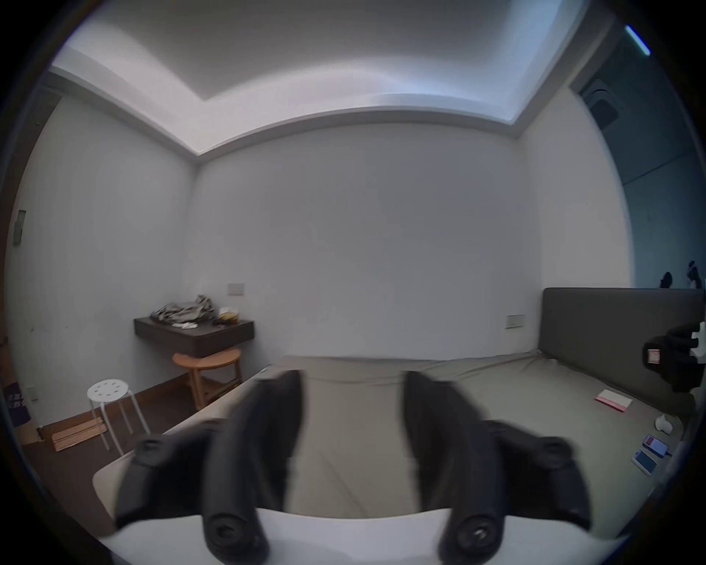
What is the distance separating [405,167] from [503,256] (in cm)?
97.8

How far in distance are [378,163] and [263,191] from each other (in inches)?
37.97

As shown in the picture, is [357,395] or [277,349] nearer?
[357,395]

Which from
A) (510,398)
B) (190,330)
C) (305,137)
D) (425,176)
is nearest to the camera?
(510,398)

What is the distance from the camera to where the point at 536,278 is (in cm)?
122.4

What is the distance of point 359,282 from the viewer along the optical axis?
141.9 cm

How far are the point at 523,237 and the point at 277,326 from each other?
203.1cm

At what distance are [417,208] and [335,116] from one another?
39.48 inches

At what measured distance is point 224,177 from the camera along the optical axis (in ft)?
5.275

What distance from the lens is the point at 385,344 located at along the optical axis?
4.562ft

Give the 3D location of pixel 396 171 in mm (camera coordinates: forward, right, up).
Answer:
(1384, 317, 826)

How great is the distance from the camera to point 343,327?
4.702ft

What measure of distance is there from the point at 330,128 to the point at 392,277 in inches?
53.61

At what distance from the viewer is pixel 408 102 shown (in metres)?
1.253

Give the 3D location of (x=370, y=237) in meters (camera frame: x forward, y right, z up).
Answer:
(1.409, 0.115, 0.319)

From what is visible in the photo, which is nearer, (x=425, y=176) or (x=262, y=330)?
(x=425, y=176)

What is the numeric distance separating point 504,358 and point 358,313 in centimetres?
111.6

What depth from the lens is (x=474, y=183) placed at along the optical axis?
1300 millimetres

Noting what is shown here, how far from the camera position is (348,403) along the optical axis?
0.845 meters

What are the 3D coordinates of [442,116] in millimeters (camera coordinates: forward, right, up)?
(1225, 716, 1341)

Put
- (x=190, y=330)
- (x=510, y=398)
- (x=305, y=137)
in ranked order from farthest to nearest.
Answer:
1. (x=305, y=137)
2. (x=190, y=330)
3. (x=510, y=398)

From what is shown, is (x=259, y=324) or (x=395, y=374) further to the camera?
(x=259, y=324)

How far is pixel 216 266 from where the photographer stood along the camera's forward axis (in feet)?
5.234
